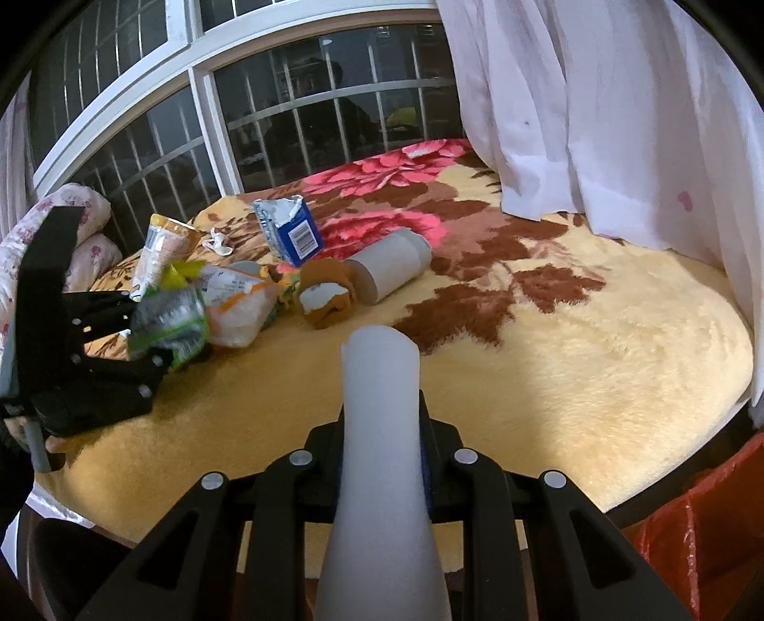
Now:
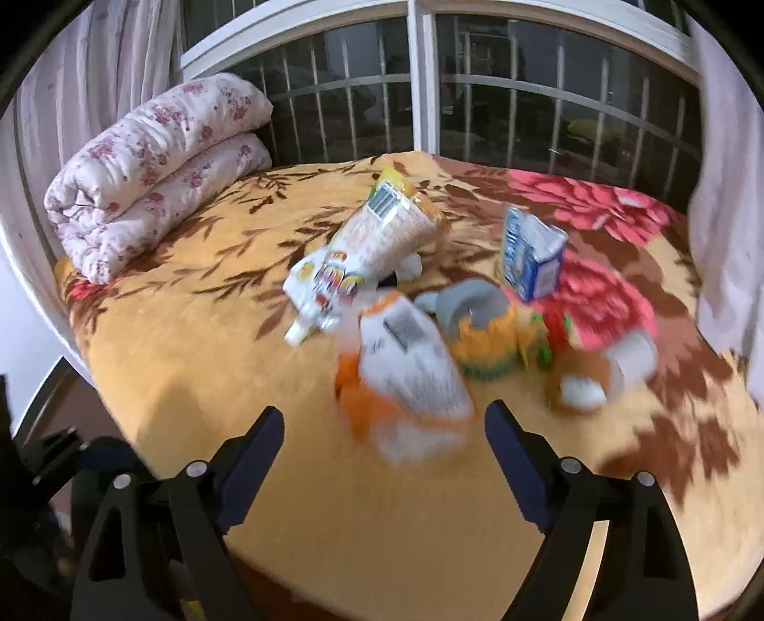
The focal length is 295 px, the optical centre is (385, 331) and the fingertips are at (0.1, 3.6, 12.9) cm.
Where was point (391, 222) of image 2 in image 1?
[156, 249]
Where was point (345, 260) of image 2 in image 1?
[139, 288]
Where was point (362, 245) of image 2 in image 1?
[145, 274]
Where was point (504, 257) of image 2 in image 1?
[268, 241]
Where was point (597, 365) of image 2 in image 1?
[326, 270]
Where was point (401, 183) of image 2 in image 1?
[157, 219]
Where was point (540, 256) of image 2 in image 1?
[281, 222]
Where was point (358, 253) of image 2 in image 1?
[144, 280]
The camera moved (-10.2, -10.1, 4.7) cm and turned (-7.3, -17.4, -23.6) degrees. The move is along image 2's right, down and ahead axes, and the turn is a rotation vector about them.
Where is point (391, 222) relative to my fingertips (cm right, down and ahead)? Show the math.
In image 1: (156, 249)
Lens distortion: too large to triangulate
Depth by eye: about 20.0 cm
Right of the camera: about 0.4 cm
Down from the camera: about -7.8 cm
From the fingertips = (right, down, depth) - fingertips = (0.4, -7.8, 20.0) - (0.1, 3.6, 12.9) = (0.3, -11.4, 7.1) cm
Between the fingers? no
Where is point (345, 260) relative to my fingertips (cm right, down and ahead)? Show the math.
In image 1: (139, 288)
Lens distortion: too large to triangulate
Depth by eye: about 21.7 cm
Right of the camera: about -3.0 cm
Down from the camera: about -5.4 cm
From the fingertips = (right, down, depth) - fingertips = (-3.0, -5.4, 21.7) - (0.1, 3.6, 12.9) = (-3.1, -9.0, 8.8) cm
Between the fingers? no
